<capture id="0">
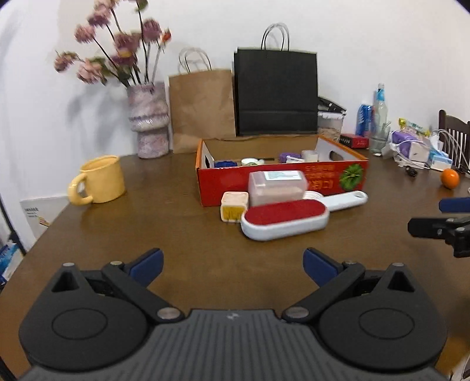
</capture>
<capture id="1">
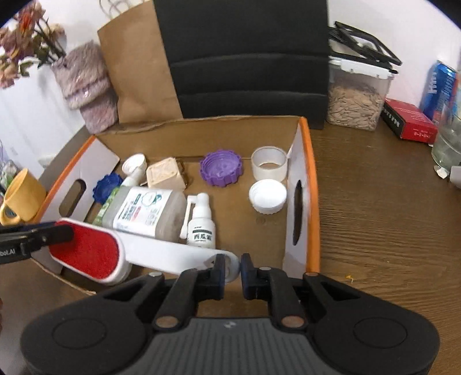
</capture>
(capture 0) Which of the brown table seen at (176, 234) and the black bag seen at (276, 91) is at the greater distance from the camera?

Of the brown table seen at (176, 234) and the black bag seen at (276, 91), the one with the larger depth is the black bag.

